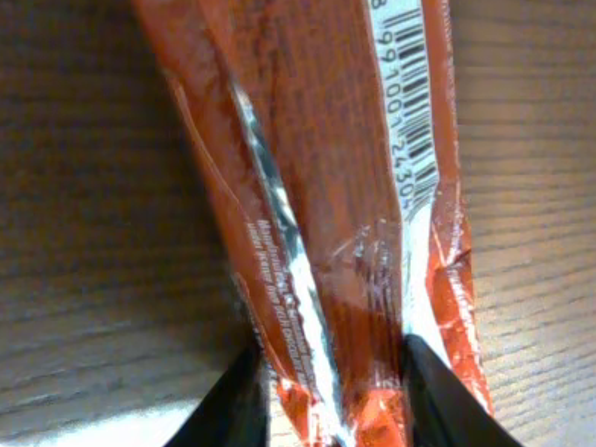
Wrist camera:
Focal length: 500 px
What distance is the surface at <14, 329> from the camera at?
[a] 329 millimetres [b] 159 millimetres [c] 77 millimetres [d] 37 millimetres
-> c
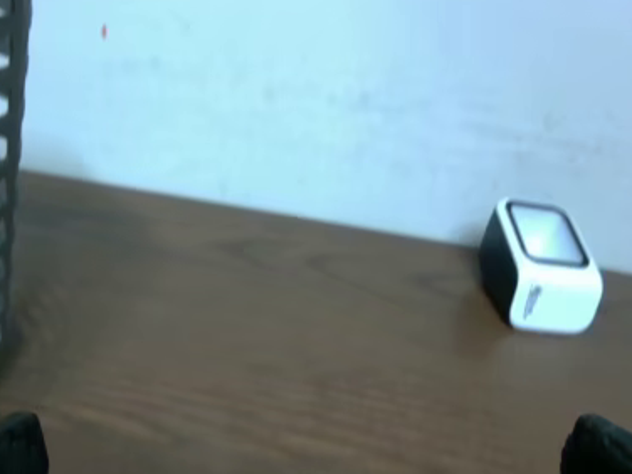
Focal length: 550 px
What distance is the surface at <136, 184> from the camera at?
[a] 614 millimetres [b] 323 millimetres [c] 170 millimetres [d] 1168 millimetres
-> a
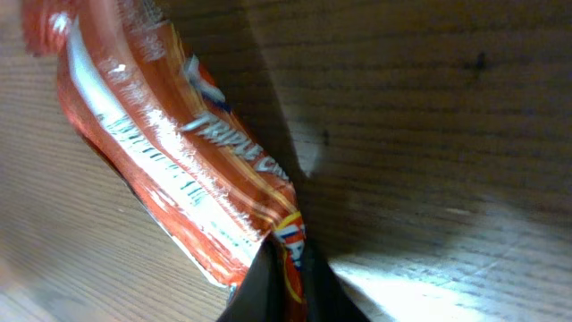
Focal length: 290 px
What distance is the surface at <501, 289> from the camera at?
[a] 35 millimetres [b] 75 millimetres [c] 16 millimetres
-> b
